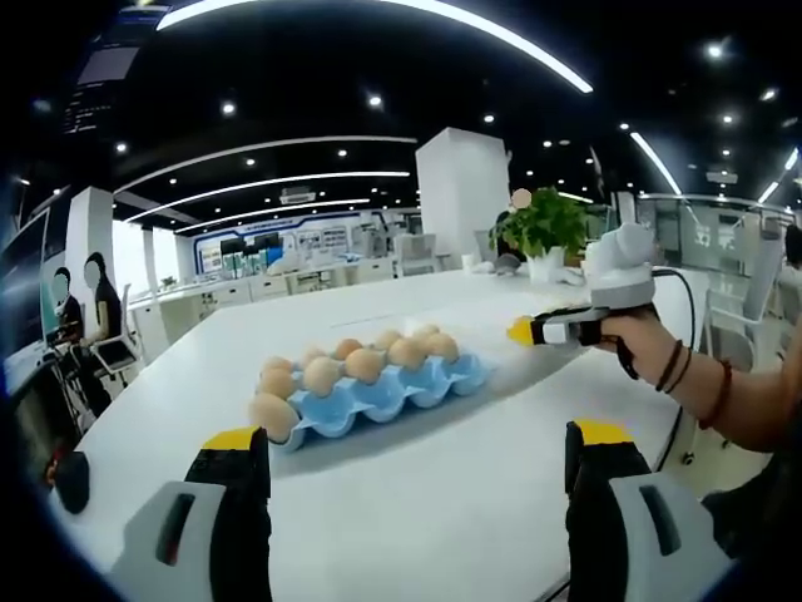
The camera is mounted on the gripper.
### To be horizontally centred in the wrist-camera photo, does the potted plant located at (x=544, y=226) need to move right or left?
Left.

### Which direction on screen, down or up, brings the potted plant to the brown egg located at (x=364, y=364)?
Down.

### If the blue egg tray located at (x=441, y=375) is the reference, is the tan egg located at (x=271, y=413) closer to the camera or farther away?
Closer.

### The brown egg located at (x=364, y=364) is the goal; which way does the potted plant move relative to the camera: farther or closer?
Closer.

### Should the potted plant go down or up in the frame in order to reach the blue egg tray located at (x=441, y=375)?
Down.

